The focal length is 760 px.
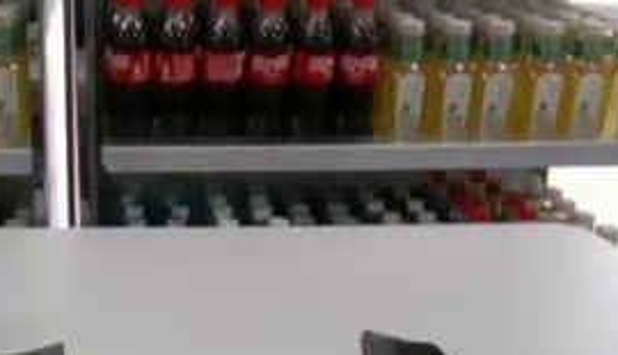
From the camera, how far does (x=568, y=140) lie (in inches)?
51.30

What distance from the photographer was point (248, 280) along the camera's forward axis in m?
0.54

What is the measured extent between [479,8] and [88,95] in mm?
742

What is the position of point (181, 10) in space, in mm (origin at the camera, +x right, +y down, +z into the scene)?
(-193, -251, 1131)

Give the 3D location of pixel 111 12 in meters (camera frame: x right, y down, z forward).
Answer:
(-0.309, -0.256, 1.155)

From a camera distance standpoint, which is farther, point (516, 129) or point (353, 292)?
point (516, 129)

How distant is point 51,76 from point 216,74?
10.40 inches

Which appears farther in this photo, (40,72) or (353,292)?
(40,72)

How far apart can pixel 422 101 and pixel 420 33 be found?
0.359 feet

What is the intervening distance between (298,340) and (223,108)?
74.1cm

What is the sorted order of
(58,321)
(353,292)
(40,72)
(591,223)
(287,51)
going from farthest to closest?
(591,223) > (287,51) > (40,72) > (353,292) > (58,321)

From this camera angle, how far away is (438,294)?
55.2 cm

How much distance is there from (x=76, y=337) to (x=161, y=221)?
85.3 centimetres

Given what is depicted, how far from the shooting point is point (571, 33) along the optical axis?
1.27m

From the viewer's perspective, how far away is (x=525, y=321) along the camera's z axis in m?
0.53

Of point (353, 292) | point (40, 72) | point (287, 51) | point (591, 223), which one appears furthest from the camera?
point (591, 223)

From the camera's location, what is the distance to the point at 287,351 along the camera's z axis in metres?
0.46

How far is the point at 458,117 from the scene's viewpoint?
1251 mm

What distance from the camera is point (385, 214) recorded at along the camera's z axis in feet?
4.39

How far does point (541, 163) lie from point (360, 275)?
77.9 centimetres

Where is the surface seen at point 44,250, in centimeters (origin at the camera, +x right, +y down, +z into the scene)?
(-20.3, 5.6, 56.1)

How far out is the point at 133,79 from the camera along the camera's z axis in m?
1.12

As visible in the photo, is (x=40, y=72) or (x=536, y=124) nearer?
(x=40, y=72)
